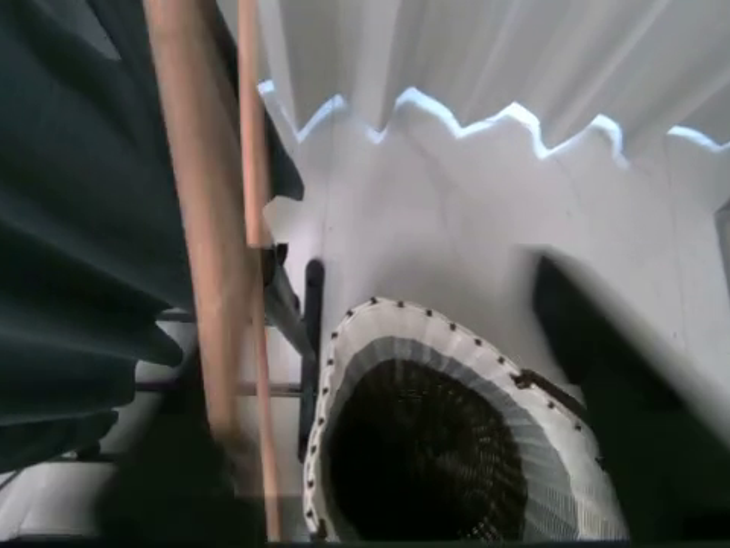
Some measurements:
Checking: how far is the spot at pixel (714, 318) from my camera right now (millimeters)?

1124 mm

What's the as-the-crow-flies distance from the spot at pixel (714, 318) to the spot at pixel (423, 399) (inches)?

28.7 in

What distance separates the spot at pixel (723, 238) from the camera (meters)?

1.195 m

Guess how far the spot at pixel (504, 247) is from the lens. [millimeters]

1126 mm

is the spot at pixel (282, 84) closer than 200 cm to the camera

yes

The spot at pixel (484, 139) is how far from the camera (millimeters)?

1172 mm

